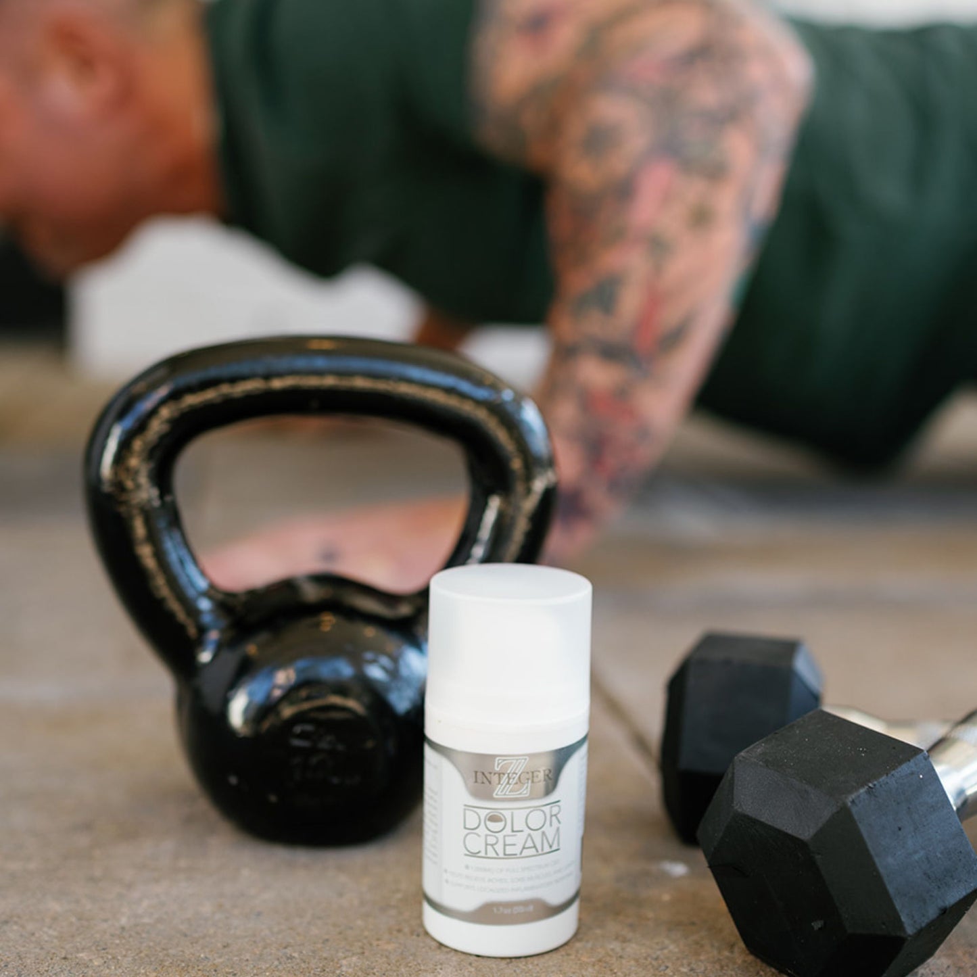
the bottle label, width roughly 1.8 inches
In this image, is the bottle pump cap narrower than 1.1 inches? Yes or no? no
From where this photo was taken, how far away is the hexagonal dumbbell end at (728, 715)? roughly 22.1 inches
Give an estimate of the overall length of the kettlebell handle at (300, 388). roughly 5.7 inches
